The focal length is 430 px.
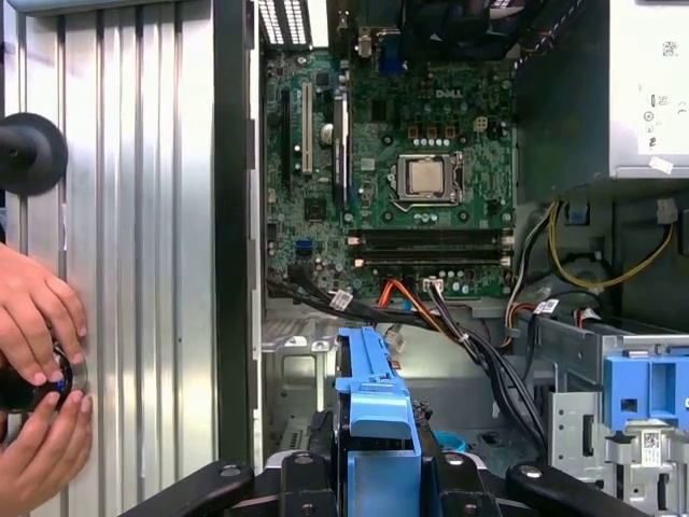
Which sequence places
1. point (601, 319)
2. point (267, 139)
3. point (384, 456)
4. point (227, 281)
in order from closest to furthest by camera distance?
point (384, 456)
point (227, 281)
point (601, 319)
point (267, 139)

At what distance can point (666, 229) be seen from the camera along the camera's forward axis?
1.149 ft

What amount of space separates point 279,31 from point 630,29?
27.3 cm

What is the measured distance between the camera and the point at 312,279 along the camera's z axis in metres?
0.416

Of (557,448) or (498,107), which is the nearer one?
(557,448)

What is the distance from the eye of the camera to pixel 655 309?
370 millimetres

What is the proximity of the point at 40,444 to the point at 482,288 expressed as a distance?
447mm

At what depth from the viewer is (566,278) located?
0.388 metres

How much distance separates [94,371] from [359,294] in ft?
0.939

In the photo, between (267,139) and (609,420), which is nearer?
(609,420)

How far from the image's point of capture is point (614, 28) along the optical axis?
0.279 metres

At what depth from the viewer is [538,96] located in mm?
382

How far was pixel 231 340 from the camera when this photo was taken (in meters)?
0.263

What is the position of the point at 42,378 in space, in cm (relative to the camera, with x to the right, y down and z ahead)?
(-27.7, 10.5, 38.5)

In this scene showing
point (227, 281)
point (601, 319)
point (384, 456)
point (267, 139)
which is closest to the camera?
point (384, 456)

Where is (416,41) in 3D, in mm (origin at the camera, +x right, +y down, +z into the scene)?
(57, -178, 339)

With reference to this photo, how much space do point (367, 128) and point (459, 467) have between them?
360 millimetres

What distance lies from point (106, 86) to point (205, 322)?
0.262 meters

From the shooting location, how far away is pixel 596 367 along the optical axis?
285mm

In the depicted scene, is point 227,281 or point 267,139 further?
point 267,139

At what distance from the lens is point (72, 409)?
0.412 meters

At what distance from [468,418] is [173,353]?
313mm

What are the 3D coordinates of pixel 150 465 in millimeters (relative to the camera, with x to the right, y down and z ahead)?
(-204, 212, 443)
